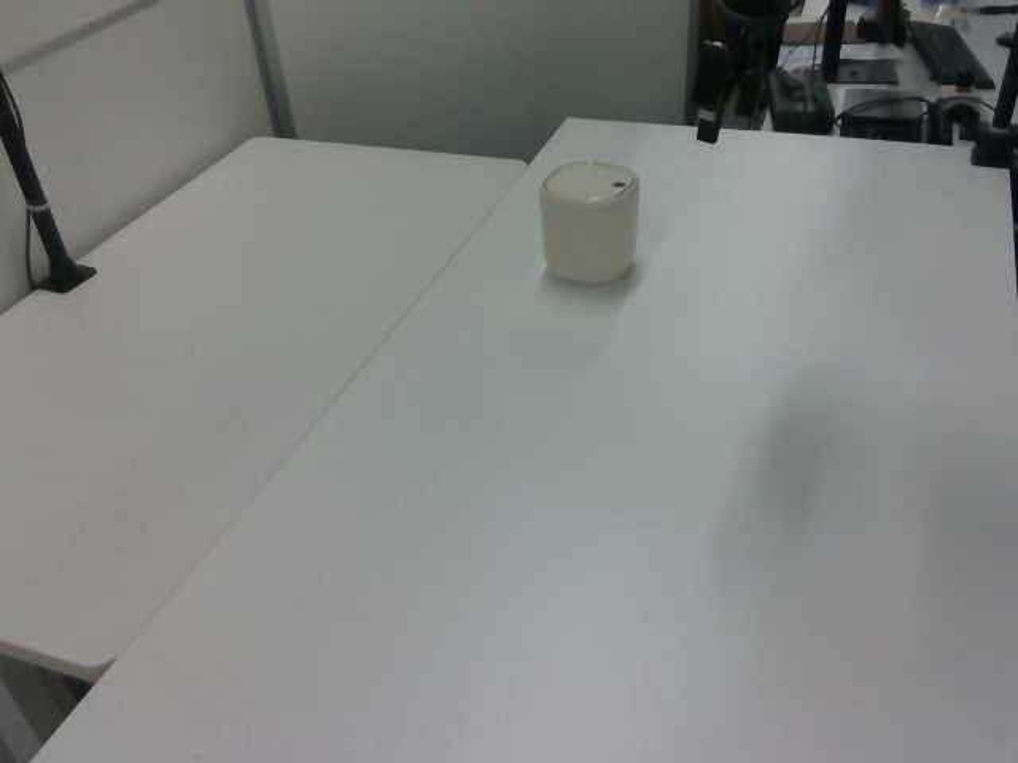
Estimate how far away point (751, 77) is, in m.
1.031
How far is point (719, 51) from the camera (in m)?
0.919
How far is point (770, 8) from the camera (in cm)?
91.6
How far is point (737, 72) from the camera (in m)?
0.954
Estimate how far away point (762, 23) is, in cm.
92.3
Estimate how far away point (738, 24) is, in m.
0.928
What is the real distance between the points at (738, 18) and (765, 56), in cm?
8.0
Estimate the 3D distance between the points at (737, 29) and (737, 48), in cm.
1.8
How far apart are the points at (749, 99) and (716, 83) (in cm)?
12.6
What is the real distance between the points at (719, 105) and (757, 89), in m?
0.100
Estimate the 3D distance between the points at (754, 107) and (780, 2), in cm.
14.2
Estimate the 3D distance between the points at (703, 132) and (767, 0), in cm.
13.6
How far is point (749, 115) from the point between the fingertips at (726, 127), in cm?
4.4
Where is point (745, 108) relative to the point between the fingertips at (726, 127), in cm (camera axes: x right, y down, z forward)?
2.6, -2.7, 2.4
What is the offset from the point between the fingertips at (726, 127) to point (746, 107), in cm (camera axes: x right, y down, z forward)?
2.7, -2.8, 2.2
